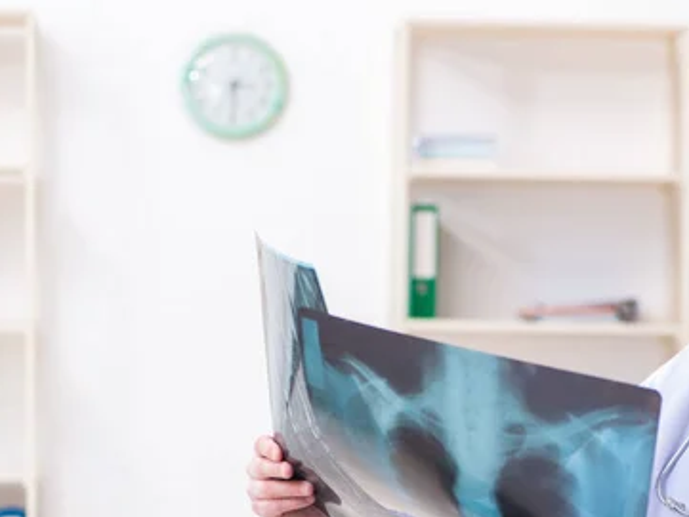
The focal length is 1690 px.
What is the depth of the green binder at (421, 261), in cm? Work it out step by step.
Edges: (424, 203), (423, 319)
Real span: about 30.1 cm
Apparent span = sqrt((424 - 423)^2 + (319 - 203)^2) = 116 px
Distance from the camera = focal length * real span / apparent span = 1690 * 30.1 / 116 = 438.5 cm
